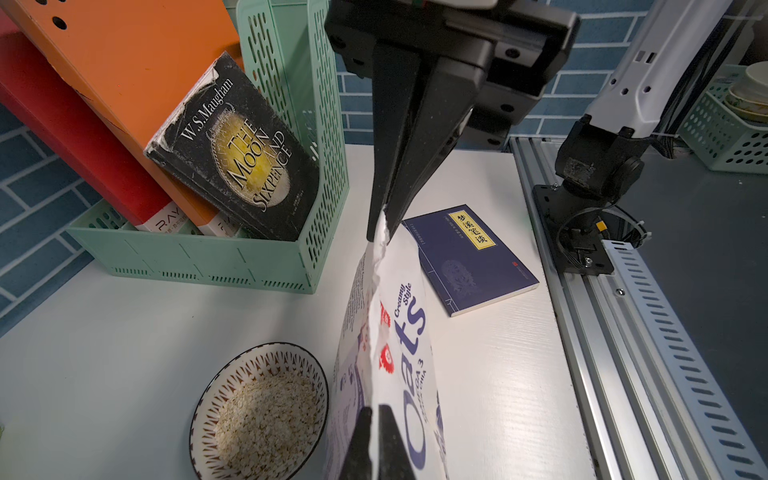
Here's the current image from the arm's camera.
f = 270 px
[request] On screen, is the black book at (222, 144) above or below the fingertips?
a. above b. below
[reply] a. above
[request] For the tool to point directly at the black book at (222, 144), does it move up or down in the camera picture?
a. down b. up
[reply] b. up
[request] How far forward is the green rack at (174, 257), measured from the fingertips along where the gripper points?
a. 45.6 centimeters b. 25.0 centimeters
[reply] b. 25.0 centimeters
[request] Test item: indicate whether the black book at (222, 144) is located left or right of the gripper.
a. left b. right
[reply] a. left
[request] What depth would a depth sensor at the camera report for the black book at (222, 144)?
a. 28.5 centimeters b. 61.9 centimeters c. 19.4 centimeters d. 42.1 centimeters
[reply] a. 28.5 centimeters
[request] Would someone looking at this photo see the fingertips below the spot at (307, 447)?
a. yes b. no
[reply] b. no
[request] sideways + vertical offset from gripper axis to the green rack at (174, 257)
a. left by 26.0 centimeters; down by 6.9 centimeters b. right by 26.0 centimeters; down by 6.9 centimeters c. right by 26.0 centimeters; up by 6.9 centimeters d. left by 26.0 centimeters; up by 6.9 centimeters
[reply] a. left by 26.0 centimeters; down by 6.9 centimeters
